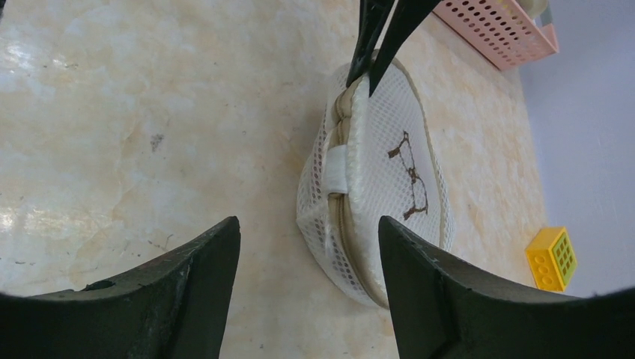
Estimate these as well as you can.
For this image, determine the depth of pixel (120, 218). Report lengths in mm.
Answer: Roughly 173 mm from the viewpoint.
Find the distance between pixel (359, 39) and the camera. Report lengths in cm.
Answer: Looks like 15.7 cm.
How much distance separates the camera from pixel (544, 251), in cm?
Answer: Roughly 45.6 cm from the viewpoint.
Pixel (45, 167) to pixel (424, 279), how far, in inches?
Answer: About 7.1 in.
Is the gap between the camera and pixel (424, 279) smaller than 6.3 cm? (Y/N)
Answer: N
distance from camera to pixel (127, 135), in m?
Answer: It's 0.184 m away.
